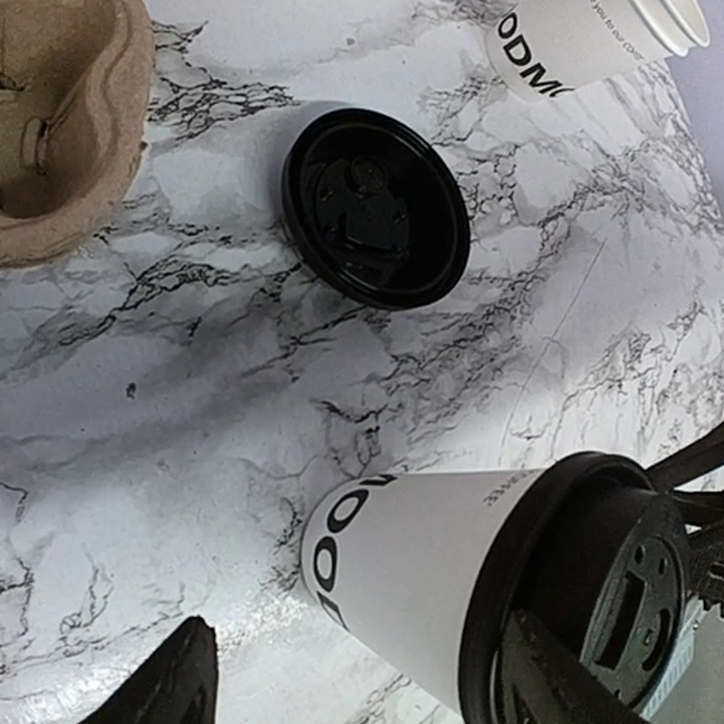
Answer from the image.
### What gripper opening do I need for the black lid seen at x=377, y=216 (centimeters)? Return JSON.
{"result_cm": 8.7}

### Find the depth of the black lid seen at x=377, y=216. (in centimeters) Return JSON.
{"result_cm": 22.4}

